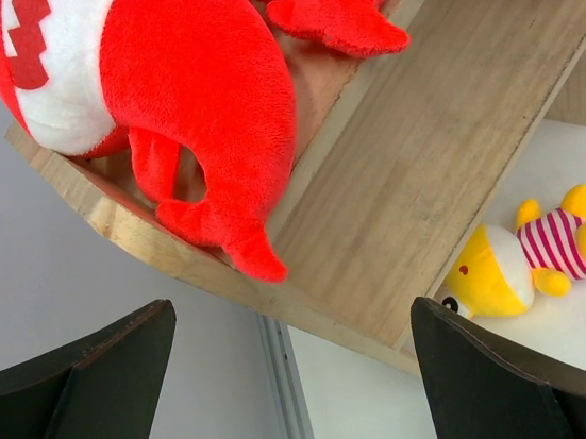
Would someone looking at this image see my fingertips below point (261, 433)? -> No.
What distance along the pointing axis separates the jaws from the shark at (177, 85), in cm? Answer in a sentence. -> Along the tool axis, the shark at (177, 85) sits beyond the tool tip by 7.7 cm.
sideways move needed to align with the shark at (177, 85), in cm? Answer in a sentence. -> Compared with the fingertips, the shark at (177, 85) sits off to the side by 4.6 cm left.
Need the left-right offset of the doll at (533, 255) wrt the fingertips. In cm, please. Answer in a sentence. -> Compared with the fingertips, the doll at (533, 255) sits off to the side by 26.7 cm right.
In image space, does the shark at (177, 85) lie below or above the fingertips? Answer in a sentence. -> In the image, the shark at (177, 85) is above the fingertips.
